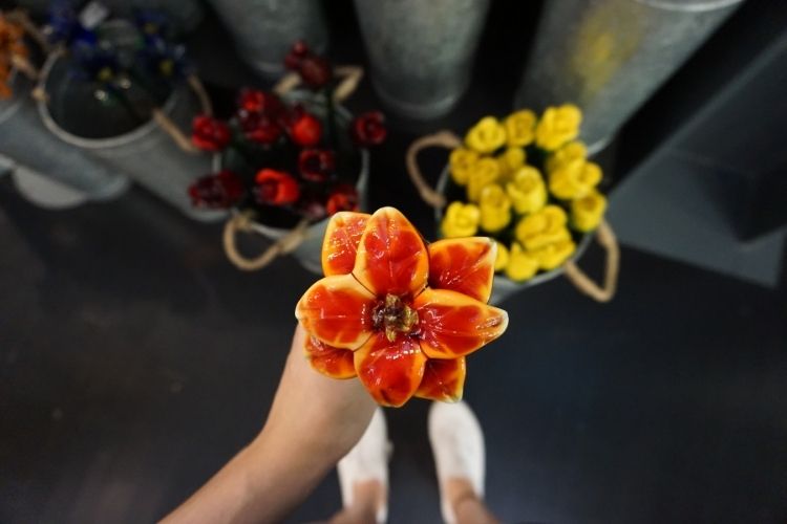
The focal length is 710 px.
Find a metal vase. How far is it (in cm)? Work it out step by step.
Position in the image: (136, 145)
Opposite edges: (42, 84), (225, 214)
Apparent size = √((225 - 42)² + (214 - 84)²) = 224 px
Real size ≈ 27.8 cm
Depth = focal length × real size / apparent size = 710 × 27.8 / 224 = 88.1 cm
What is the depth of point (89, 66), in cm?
77.7
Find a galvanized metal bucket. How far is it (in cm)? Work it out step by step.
Position in the image: (501, 280)
Opposite edges: (406, 158), (614, 295)
Apparent size = √((614 - 406)² + (295 - 158)²) = 249 px
Real size ≈ 28.1 cm
Depth = focal length × real size / apparent size = 710 × 28.1 / 249 = 80.1 cm
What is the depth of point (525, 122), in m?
0.742
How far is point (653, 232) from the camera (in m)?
1.047
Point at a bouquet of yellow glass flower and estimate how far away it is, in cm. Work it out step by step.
Position in the image: (523, 194)
Opposite edges: (443, 131), (615, 265)
Apparent size = √((615 - 443)² + (265 - 131)²) = 218 px
Real size ≈ 22.3 cm
Depth = focal length × real size / apparent size = 710 × 22.3 / 218 = 72.6 cm
